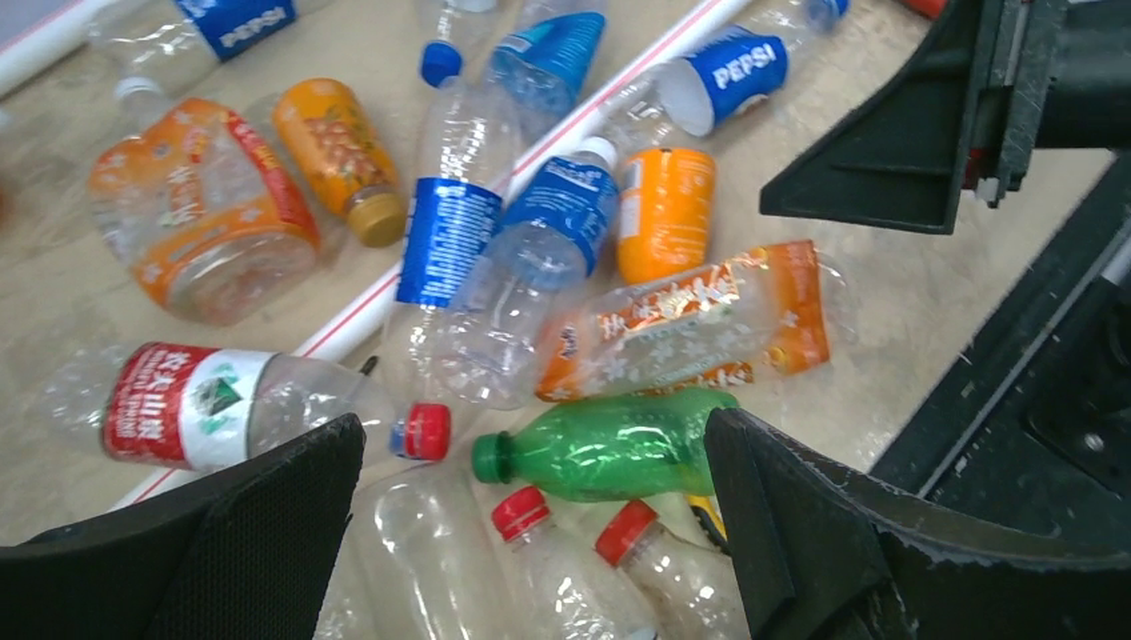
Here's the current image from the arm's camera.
Operator: If the items were listed from top to bottom as they appear in the image, would the green cap at 488,450 come after the blue-labelled bottle at 535,263?
(A) no (B) yes
Robot: (B)
Operator: Trimming the image upward from its lower edge, which of the blue-labelled bottle at 535,263 or the green cap at 488,450 is the first to be trimmed off?
(A) the green cap (B) the blue-labelled bottle
Robot: (A)
